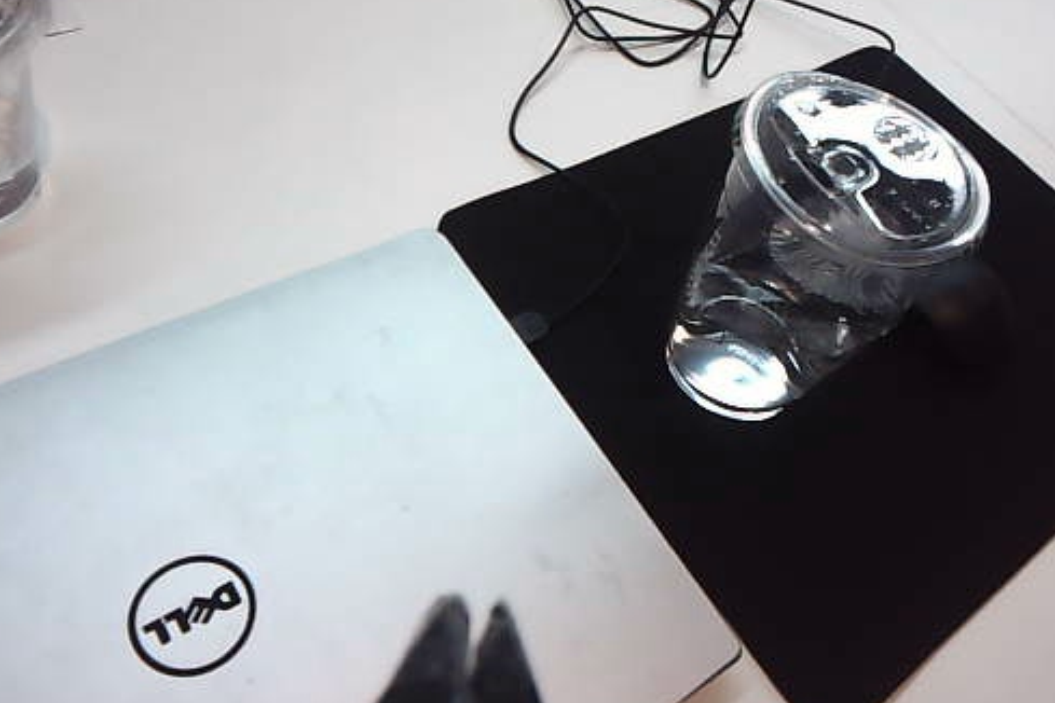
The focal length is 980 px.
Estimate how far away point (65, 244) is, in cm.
43.6
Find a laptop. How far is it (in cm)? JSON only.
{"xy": [175, 544], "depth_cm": 34.7}
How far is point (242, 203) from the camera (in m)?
0.471
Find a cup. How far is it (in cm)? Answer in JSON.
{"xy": [851, 195], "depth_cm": 34.3}
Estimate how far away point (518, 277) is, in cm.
47.3
